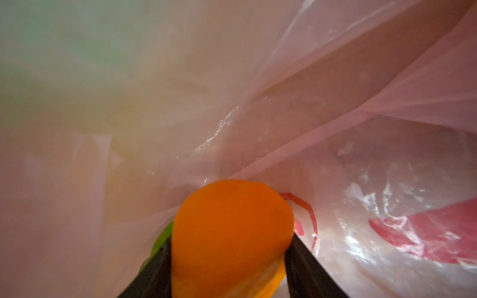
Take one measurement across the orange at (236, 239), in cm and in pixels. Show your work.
True span ≈ 5.3 cm
Edges: (172, 239), (291, 239)
Apparent span = 291 - 172 = 119 px
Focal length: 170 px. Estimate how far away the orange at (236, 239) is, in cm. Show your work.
Distance = focal length · true span / apparent span = 170 · 5.3 / 119 = 7.6 cm
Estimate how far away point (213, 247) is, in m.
0.069
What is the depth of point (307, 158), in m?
0.125
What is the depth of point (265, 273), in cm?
7.4
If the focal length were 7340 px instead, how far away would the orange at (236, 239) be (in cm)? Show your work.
Distance = focal length · true span / apparent span = 7340 · 5.3 / 119 = 326.9 cm
